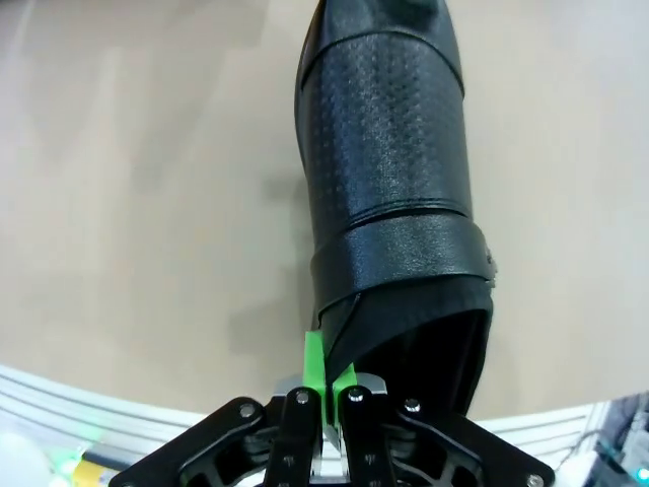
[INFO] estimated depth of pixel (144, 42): 8.4 inches.
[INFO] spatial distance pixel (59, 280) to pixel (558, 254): 15.5 inches.
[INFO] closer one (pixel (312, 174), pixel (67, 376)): Pixel (312, 174).
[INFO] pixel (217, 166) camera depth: 9.0 inches.
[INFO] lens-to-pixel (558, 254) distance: 10.3 inches.
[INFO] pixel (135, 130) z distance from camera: 8.7 inches.
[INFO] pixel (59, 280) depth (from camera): 8.9 inches.
